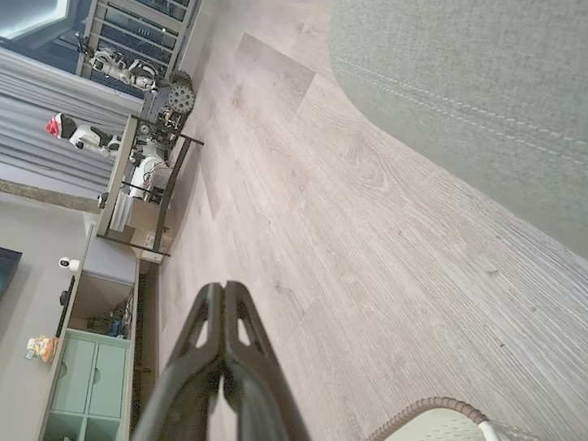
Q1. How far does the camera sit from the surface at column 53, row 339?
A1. 1.96 meters

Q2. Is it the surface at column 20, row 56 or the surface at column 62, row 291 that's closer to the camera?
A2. the surface at column 62, row 291

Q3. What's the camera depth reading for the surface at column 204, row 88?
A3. 2.87 meters

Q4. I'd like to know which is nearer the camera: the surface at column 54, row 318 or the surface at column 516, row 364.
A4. the surface at column 516, row 364

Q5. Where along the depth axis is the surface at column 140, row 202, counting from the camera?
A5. 2.46 meters

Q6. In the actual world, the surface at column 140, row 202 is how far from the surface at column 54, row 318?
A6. 0.86 meters

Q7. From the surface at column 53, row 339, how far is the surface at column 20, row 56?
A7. 2.53 meters

